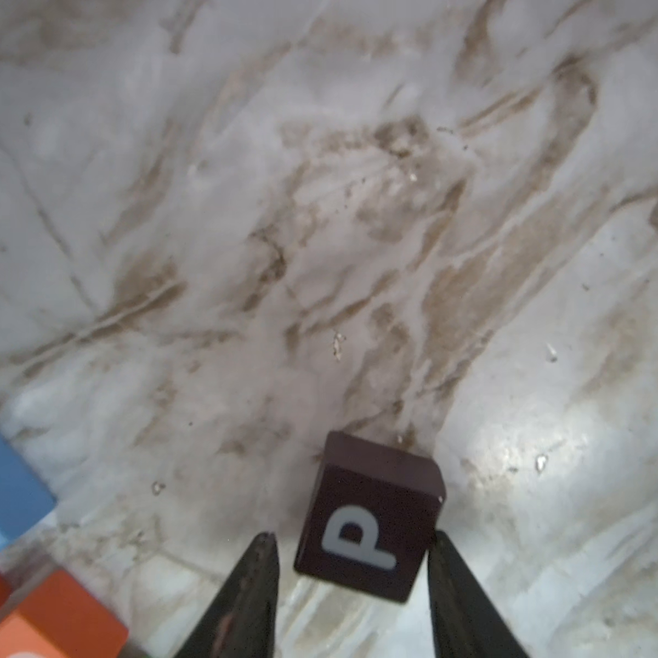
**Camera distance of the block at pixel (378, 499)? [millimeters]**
Close to 83 mm.

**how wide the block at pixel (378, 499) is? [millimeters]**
roughly 29 mm

